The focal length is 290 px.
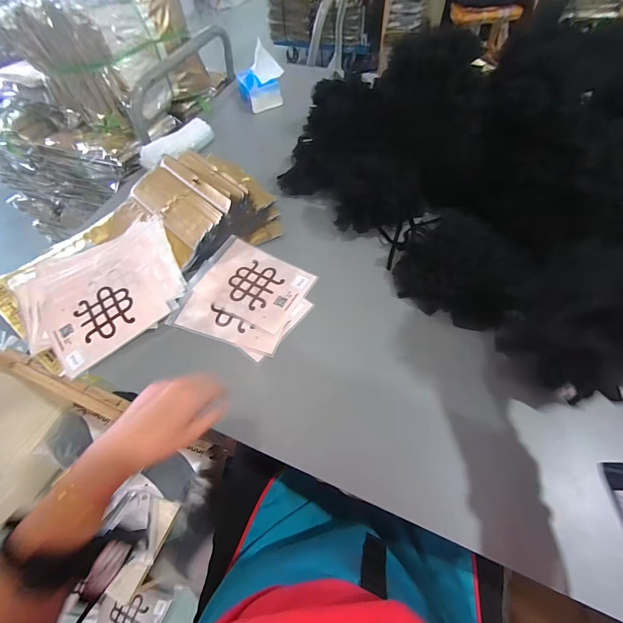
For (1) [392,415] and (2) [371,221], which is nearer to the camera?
(1) [392,415]

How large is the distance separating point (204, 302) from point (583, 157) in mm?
673

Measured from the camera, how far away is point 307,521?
1.660 feet

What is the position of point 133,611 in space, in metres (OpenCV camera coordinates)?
(-0.497, 0.836, 0.813)

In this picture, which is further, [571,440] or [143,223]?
[143,223]

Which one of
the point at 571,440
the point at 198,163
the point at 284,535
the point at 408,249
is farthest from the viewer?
the point at 198,163

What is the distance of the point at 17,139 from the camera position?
872 millimetres

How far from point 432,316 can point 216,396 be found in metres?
0.384

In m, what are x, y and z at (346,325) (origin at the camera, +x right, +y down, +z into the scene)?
(0.066, 0.028, 0.556)

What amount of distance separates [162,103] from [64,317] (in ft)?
2.207

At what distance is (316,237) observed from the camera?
0.647 meters

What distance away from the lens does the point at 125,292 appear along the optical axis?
55.2cm

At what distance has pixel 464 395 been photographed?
45.8cm

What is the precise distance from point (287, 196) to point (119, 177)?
47.6 cm

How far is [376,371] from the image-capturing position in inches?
21.02

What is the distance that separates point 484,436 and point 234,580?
41.7 cm

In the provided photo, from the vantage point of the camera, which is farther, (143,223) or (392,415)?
(143,223)

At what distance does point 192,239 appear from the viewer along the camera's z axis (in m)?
0.581

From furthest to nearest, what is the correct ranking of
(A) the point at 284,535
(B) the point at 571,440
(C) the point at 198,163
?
1. (C) the point at 198,163
2. (A) the point at 284,535
3. (B) the point at 571,440

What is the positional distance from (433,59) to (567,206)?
316 mm

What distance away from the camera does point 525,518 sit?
0.382 m

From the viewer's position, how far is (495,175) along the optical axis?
54.7 cm

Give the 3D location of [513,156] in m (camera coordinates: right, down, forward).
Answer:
(0.357, -0.274, 0.520)
